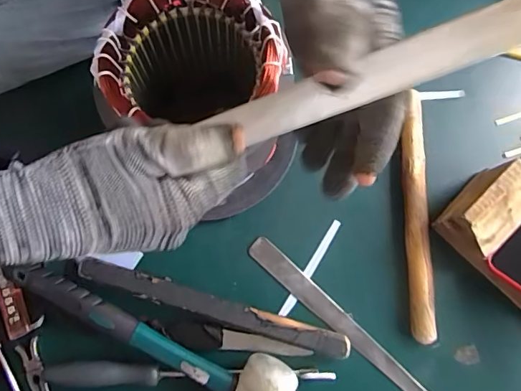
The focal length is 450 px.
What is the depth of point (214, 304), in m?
0.43
